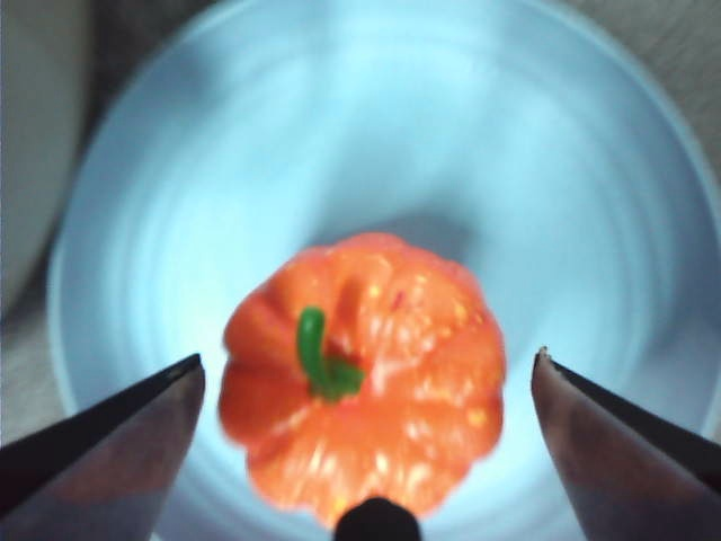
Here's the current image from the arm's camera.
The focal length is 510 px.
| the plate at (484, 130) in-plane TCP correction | right: 38 millimetres, then up: 55 millimetres |
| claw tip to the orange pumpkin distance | 13 millimetres |
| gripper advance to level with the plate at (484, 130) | 56 millimetres |
